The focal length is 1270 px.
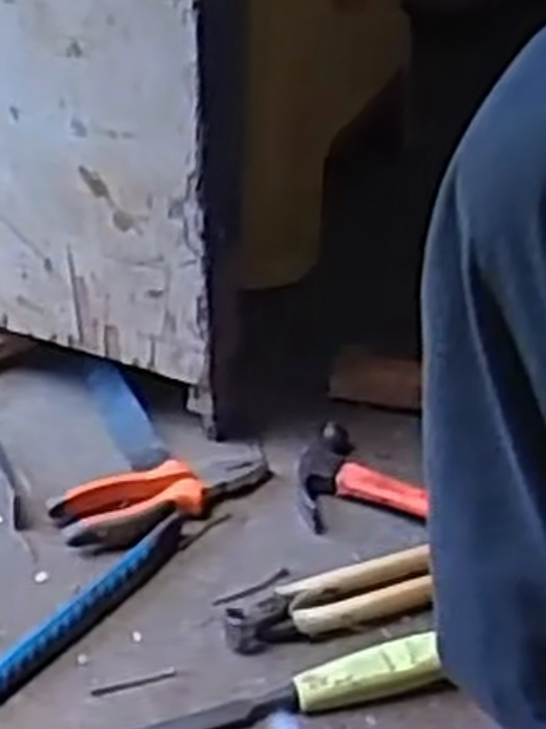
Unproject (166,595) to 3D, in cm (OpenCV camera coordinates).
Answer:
(-7.0, 15.2, 82.6)

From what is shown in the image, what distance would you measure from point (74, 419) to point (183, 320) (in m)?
0.133

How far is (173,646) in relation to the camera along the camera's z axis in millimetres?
789

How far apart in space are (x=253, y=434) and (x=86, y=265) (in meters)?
0.181

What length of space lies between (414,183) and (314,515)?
45.0 cm

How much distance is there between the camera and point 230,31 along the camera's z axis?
782 mm

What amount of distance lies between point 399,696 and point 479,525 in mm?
257

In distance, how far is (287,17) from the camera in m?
1.043

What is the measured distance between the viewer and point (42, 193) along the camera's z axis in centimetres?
88.7

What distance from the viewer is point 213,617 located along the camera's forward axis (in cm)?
80.5

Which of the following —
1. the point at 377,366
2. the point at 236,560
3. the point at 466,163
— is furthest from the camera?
the point at 377,366

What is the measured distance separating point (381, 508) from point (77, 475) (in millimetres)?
221

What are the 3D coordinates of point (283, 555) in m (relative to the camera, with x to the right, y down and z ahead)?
(0.008, 0.132, 0.867)

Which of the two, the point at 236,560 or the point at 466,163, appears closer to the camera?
the point at 466,163

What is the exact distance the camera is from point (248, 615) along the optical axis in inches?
31.21

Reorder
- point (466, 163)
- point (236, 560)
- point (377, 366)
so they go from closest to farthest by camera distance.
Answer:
point (466, 163) < point (236, 560) < point (377, 366)

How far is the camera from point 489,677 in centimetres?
59.4

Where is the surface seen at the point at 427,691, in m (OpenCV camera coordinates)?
(0.095, 0.200, 0.768)

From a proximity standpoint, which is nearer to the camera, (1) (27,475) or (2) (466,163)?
(2) (466,163)

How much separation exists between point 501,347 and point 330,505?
423mm

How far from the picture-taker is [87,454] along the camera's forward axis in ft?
3.075

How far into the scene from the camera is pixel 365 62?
1.155 m
